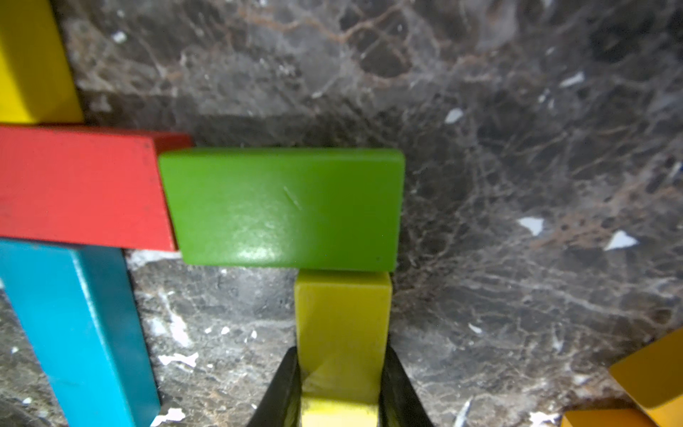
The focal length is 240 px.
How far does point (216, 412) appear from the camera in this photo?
0.12 m

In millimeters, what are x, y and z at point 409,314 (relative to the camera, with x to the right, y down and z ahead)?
(27, 34, 89)

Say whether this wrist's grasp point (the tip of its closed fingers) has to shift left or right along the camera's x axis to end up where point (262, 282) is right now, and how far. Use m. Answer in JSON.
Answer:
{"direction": "left", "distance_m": 0.029}

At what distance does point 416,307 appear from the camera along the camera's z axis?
0.287ft

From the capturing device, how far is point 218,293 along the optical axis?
0.299 ft

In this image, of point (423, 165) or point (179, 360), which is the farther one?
point (179, 360)

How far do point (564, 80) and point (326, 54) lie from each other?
61mm

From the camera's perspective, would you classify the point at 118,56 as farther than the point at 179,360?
No

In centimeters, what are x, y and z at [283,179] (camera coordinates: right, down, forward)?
(-1.3, -0.8, 5.8)

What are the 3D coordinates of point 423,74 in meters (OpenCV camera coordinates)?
(0.022, -0.034, 0.062)

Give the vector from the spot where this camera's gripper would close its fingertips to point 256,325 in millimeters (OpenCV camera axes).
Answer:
(-33, -10, 0)

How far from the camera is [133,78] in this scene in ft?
0.22

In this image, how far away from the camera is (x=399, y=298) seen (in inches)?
3.41

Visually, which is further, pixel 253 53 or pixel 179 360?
pixel 179 360

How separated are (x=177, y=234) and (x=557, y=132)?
0.350 ft

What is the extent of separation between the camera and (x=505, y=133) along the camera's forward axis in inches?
2.59

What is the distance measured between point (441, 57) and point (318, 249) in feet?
0.18

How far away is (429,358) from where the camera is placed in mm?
95

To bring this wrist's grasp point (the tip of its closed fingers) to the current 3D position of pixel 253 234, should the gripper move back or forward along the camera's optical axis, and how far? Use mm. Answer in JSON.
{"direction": "back", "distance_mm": 32}

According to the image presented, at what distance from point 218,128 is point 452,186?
2.80 inches

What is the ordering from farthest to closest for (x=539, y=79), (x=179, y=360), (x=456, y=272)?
(x=179, y=360) → (x=456, y=272) → (x=539, y=79)

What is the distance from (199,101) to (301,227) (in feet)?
0.15

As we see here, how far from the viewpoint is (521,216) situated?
0.07 m

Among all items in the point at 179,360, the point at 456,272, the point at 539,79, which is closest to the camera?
the point at 539,79

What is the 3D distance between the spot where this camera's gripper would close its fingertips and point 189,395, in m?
0.08

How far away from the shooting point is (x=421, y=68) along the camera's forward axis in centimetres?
6.2

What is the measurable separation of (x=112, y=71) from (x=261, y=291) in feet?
0.25
